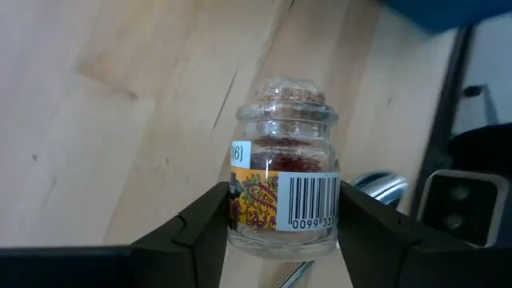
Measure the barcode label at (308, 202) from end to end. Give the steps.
Real size ~ 1.7 cm
Opposite edges: (308, 173), (308, 230)
Size in the image = 230 - 173 = 57 px
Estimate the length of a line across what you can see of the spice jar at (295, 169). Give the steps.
Real size ~ 3.6 cm
Opposite edges: (231, 168), (338, 170)
Size in the image = sqrt((338 - 231)**2 + (170 - 168)**2) = 107 px
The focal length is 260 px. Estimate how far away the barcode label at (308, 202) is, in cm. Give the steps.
Distance = focal length * real size / size in the image = 260 * 1.7 / 57 = 7.8 cm
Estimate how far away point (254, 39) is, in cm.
15.6
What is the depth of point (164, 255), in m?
0.044
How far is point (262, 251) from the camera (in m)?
0.082
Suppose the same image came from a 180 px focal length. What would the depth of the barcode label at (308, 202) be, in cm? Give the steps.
Distance = focal length * real size / size in the image = 180 * 1.7 / 57 = 5.4 cm
